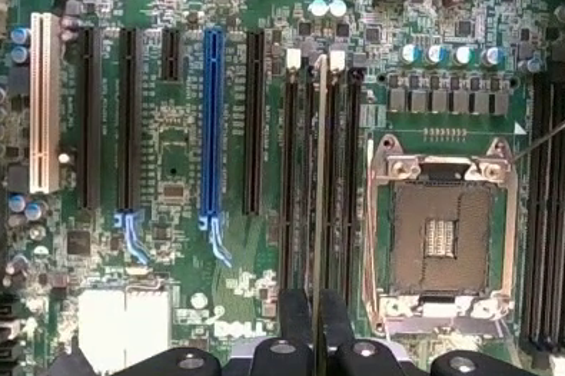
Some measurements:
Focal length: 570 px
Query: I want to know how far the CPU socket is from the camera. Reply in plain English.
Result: That's 282 mm.
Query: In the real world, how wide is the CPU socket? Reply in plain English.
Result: I'd estimate 75 mm.
